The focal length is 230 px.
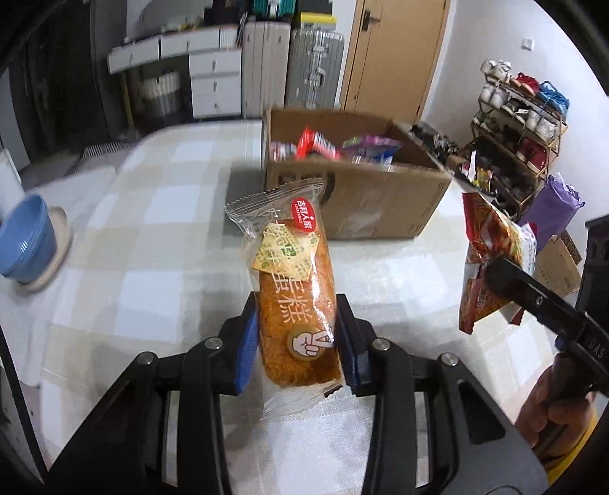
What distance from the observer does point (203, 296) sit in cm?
19.3

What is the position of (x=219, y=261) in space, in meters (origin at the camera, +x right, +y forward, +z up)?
(-0.081, 0.220, -0.021)

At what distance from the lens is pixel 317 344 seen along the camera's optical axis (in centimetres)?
9.6

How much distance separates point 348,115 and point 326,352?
290 mm

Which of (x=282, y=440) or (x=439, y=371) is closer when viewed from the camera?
(x=439, y=371)

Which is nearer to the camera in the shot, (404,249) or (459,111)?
(404,249)

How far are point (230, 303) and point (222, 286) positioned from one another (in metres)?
0.020

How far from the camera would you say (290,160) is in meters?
0.172

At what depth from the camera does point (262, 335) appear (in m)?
0.101

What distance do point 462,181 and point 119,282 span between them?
4.420 ft

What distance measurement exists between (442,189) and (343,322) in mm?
181

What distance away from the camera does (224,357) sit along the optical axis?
0.234 feet

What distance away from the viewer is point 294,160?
0.565ft

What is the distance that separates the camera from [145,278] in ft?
0.650

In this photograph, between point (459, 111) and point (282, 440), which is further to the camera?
point (459, 111)

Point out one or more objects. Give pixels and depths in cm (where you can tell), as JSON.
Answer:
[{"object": "checked table", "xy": [144, 236], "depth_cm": 23.5}, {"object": "wrapped orange cake", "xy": [295, 289], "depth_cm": 10.6}, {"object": "open cardboard box", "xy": [353, 190], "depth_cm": 19.3}, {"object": "purple bag", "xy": [551, 205]}, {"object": "small carton", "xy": [557, 262]}, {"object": "shoe rack", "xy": [522, 129]}]

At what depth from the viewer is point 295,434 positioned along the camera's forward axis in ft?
0.401

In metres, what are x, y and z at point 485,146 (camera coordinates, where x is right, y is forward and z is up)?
(1.552, 1.396, 0.794)
